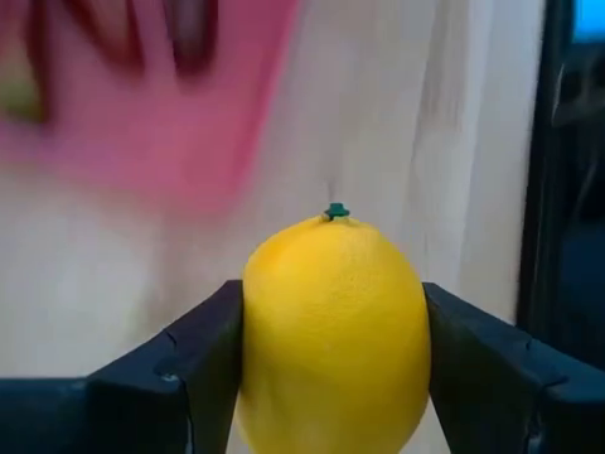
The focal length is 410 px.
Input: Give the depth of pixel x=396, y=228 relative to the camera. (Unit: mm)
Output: 271 mm
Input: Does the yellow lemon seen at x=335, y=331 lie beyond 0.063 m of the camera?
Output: Yes
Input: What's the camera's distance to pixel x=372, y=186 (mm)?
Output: 270 mm
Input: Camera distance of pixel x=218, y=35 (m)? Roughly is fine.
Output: 0.26 m
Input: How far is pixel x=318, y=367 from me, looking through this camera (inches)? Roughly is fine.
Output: 3 in
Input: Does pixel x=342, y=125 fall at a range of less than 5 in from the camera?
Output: No
